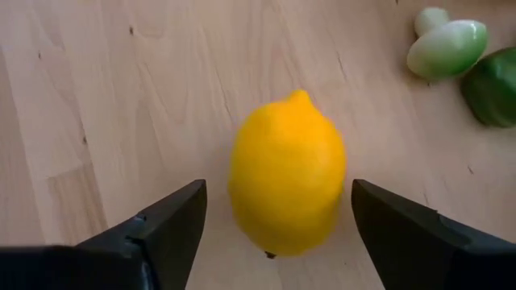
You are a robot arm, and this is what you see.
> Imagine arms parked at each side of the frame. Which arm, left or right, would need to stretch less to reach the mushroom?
right
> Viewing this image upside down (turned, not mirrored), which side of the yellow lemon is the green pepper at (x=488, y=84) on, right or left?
left
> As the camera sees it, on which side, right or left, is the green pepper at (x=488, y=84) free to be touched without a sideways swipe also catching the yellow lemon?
right
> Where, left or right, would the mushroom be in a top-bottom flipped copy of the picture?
right
